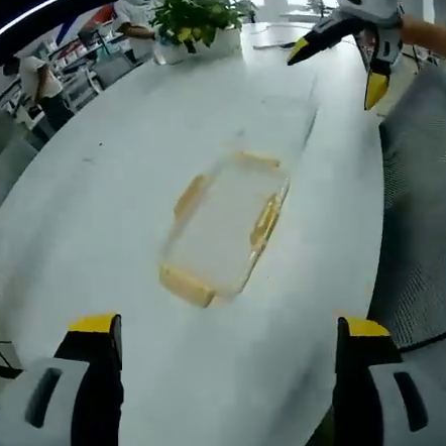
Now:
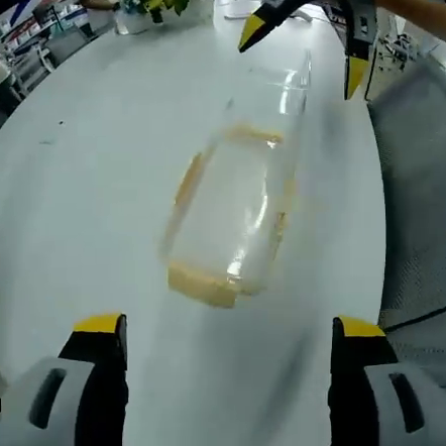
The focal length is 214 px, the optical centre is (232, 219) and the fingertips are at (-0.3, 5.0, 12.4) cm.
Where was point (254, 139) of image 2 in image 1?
[257, 164]
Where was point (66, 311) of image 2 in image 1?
[81, 300]
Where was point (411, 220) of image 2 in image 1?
[416, 236]
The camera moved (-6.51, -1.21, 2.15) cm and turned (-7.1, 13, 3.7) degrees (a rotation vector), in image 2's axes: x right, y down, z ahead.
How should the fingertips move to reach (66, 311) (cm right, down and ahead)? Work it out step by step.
Same point in image 1: (81, 300)
Lens distortion: too large to triangulate
Depth by eye ~ 17.6 cm
Right of the camera ~ -19.4 cm
Down from the camera ~ 10.7 cm
From the fingertips = (right, down, depth) - fingertips = (-19.4, 10.7, 17.6) - (-0.3, 5.0, 12.4) = (-19.1, 5.7, 5.2) cm
Between the fingers? no
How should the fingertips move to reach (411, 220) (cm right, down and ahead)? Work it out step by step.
Same point in image 1: (416, 236)
Lens distortion: too large to triangulate
Depth by eye ~ 20.0 cm
Right of the camera ~ 22.7 cm
Down from the camera ~ 0.1 cm
From the fingertips = (right, down, depth) - fingertips = (22.7, 0.1, 20.0) - (-0.3, 5.0, 12.4) = (23.0, -4.9, 7.6) cm
Between the fingers? no
